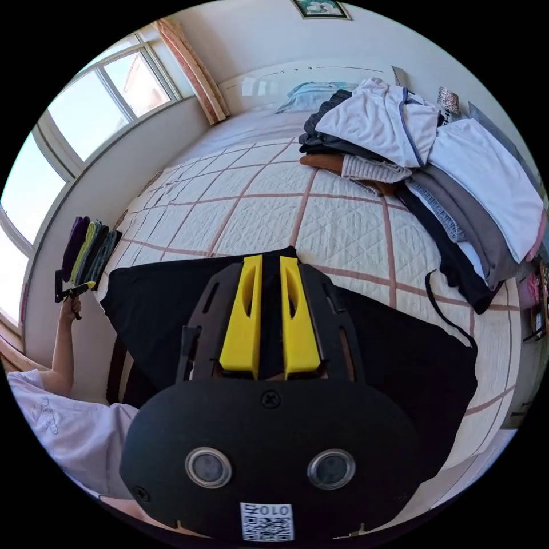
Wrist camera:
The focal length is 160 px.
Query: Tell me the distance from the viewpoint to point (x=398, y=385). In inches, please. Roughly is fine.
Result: 7
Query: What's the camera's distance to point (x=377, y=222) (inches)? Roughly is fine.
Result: 14
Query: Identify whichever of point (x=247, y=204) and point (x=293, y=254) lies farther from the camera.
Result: point (x=247, y=204)
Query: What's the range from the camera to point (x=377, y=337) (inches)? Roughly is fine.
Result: 9
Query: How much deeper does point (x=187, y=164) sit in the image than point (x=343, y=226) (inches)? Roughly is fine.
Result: 20
